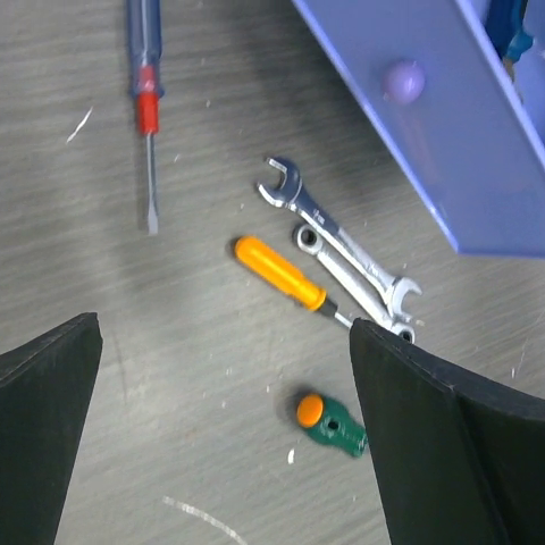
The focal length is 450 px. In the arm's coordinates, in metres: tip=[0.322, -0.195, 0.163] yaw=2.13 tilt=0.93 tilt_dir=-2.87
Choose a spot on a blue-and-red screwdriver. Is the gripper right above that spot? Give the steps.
Blue-and-red screwdriver: pixel (153, 93)
Spot straight below the gripper: (143, 299)
Offset right in the picture ~ 0.000 m
Offset up in the picture ~ 0.124 m
Picture right, in the arm's axes = (cos(yaw), sin(yaw)) = (cos(2.13), sin(2.13)) = (-0.531, 0.848)
Picture up, in the arm's axes = (-sin(yaw), cos(yaw)) = (-0.848, -0.531)
Move = offset right * picture right + offset up * picture up = 0.000 * (-0.531, 0.848) + 0.124 * (-0.848, -0.531) = (-0.105, -0.066) m
Goal = tip + move = (0.322, -0.195) + (-0.105, -0.066) = (0.217, -0.261) m
Distance to move = sqrt((-0.105)**2 + (-0.066)**2) = 0.124 m
Lined up (within 0.02 m)? 0.124 >= 0.02, so no
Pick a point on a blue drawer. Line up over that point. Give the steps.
Blue drawer: pixel (499, 167)
Spot straight below the gripper: (143, 299)
Offset right in the picture ~ 0.136 m
Offset up in the picture ~ 0.068 m
Picture right, in the arm's axes = (cos(yaw), sin(yaw)) = (cos(2.13), sin(2.13)) = (-0.531, 0.848)
Picture up, in the arm's axes = (-sin(yaw), cos(yaw)) = (-0.848, -0.531)
Move = offset right * picture right + offset up * picture up = 0.136 * (-0.531, 0.848) + 0.068 * (-0.848, -0.531) = (-0.130, 0.079) m
Goal = tip + move = (0.322, -0.195) + (-0.130, 0.079) = (0.192, -0.116) m
Distance to move = sqrt((-0.130)**2 + 0.079**2) = 0.152 m
Already lined up (within 0.02 m)? 0.152 >= 0.02, so no
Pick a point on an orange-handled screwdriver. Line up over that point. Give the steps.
Orange-handled screwdriver: pixel (254, 254)
Spot straight below the gripper: (143, 299)
Offset right in the picture ~ 0.069 m
Offset up in the picture ~ 0.030 m
Picture right, in the arm's axes = (cos(yaw), sin(yaw)) = (cos(2.13), sin(2.13)) = (-0.531, 0.848)
Picture up, in the arm's axes = (-sin(yaw), cos(yaw)) = (-0.848, -0.531)
Move = offset right * picture right + offset up * picture up = 0.069 * (-0.531, 0.848) + 0.030 * (-0.848, -0.531) = (-0.062, 0.043) m
Goal = tip + move = (0.322, -0.195) + (-0.062, 0.043) = (0.260, -0.152) m
Distance to move = sqrt((-0.062)**2 + 0.043**2) = 0.075 m
Already lined up (within 0.02 m)? 0.075 >= 0.02, so no
